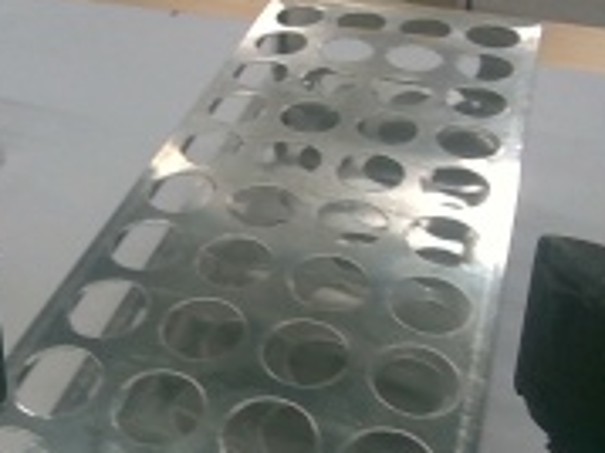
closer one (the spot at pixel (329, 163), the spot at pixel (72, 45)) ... The spot at pixel (329, 163).
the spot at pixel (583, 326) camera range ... 0.093 meters.
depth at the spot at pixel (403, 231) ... 0.192 meters.
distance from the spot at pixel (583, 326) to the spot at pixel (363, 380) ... 0.068 meters.
